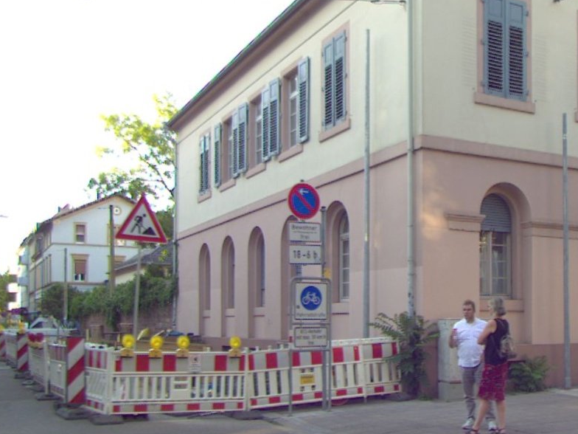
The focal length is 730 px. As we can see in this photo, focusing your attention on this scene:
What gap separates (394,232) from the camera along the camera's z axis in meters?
13.8

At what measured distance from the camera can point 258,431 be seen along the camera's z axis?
32.7 feet

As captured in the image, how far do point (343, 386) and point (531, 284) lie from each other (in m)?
4.54

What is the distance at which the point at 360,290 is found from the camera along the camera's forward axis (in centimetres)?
1435

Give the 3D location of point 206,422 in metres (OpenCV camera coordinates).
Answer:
(-1.21, 2.92, 10.71)

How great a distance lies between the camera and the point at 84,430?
9.57 metres

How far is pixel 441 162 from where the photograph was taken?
13450 mm

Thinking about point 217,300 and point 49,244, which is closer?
point 217,300

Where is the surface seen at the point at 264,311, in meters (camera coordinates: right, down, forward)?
(-0.65, 2.47, 19.77)

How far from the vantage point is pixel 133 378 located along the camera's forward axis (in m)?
18.1

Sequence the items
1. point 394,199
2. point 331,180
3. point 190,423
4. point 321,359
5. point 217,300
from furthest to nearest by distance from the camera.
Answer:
point 217,300 > point 331,180 > point 394,199 > point 321,359 > point 190,423

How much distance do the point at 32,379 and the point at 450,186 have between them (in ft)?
33.3

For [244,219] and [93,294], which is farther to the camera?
[93,294]

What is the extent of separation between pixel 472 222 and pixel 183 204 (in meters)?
15.9

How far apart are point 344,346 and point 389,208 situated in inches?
116

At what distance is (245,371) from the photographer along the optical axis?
11.9m

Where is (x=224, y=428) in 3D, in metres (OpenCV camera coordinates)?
(-0.86, 2.72, 9.69)

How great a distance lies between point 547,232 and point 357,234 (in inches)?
154

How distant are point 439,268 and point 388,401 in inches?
108

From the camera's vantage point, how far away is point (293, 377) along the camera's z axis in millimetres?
12096

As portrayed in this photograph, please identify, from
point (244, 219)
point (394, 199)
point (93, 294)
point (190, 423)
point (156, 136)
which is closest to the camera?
point (190, 423)

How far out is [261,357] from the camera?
1197 centimetres
